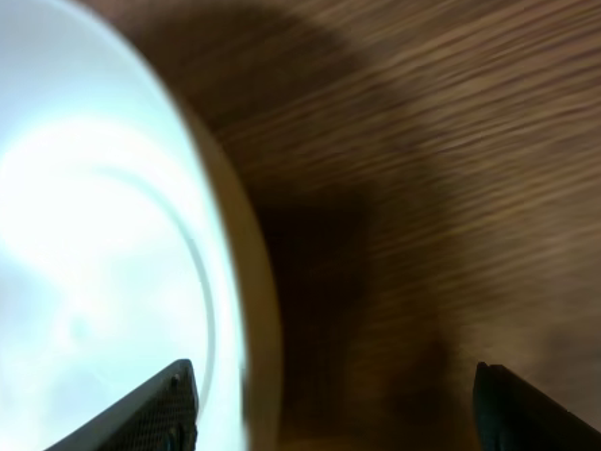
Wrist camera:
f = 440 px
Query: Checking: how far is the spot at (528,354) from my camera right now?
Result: Estimated at 0.105m.
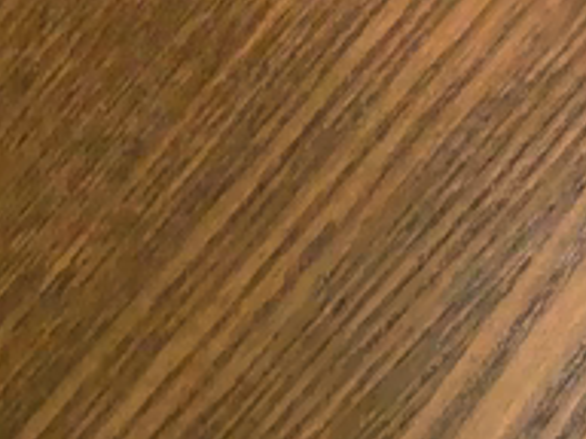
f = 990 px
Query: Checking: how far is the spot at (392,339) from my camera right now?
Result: Estimated at 0.115m.
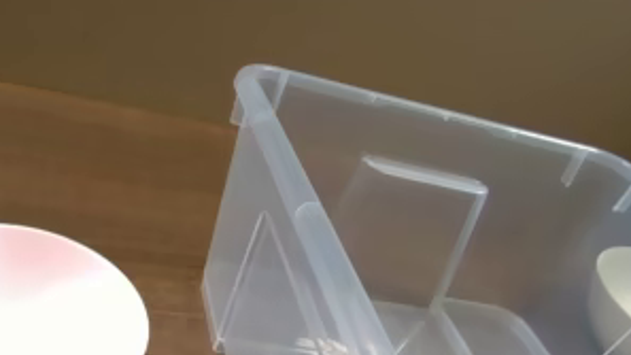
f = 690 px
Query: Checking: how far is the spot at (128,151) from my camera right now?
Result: Estimated at 0.534m.
